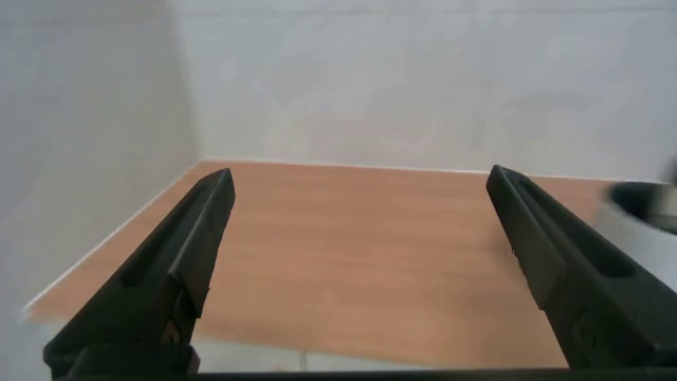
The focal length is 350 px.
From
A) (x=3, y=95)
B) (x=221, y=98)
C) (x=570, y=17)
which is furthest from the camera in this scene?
(x=221, y=98)

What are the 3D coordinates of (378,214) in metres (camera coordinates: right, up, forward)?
(0.092, -0.041, 0.773)

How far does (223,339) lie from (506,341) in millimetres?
409

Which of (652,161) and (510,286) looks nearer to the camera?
(510,286)

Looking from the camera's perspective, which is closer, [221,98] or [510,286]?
[510,286]

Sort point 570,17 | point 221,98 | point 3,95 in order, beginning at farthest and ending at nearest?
1. point 221,98
2. point 570,17
3. point 3,95

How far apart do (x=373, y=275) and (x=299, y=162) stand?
1.670 ft

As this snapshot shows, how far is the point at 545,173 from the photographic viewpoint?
927 mm

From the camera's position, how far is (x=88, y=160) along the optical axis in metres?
0.672

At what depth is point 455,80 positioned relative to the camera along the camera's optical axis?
2.758ft

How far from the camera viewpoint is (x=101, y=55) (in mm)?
670

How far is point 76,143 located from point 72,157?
0.028 meters

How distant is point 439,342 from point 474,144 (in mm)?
594

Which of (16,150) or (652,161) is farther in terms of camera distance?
(652,161)

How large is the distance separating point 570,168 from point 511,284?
51.4 cm

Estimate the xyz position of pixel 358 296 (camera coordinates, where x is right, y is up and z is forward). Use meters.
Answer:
(0.034, -0.166, 0.564)

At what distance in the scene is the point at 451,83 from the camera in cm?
84.5

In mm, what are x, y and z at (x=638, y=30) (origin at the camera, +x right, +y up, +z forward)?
(655, 361, 732)

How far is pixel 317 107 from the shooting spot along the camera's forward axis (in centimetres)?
92.7

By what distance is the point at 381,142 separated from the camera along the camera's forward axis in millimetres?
952

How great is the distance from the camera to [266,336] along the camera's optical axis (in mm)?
501

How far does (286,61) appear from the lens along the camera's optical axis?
2.883ft

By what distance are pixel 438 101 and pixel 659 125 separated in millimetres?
536
